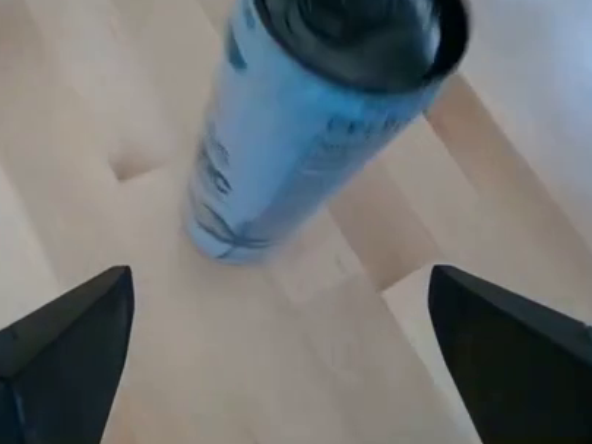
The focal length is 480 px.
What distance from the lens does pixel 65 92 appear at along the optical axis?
0.785 feet

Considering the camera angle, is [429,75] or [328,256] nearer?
[429,75]

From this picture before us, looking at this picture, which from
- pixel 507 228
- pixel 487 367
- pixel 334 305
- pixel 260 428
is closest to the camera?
pixel 487 367

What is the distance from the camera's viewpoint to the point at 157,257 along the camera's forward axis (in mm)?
229

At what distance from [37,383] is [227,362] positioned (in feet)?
0.56

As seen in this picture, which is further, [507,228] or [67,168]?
[507,228]

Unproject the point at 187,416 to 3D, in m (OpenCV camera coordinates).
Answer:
(-0.050, 0.089, 0.213)

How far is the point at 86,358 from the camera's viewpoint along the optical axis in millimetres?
66

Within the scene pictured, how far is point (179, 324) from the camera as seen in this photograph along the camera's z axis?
223 mm

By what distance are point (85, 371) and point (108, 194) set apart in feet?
0.59

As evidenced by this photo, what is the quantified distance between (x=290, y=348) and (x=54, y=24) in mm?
218

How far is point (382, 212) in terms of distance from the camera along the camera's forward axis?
27.2 centimetres

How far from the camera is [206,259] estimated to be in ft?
0.77

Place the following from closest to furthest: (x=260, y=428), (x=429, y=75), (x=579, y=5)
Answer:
1. (x=429, y=75)
2. (x=260, y=428)
3. (x=579, y=5)

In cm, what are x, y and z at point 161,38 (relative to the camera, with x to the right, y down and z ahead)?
(-7.8, -10.7, 26.5)

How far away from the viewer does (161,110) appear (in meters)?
0.25

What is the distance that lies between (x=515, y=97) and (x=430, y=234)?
12.3 centimetres

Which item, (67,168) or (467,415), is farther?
(467,415)

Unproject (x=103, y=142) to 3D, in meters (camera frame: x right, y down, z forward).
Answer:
(-0.101, -0.042, 0.238)

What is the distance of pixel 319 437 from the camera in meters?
0.23

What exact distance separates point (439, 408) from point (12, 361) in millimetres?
230

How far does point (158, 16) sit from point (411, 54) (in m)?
0.20

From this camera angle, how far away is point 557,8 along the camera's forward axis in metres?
0.36
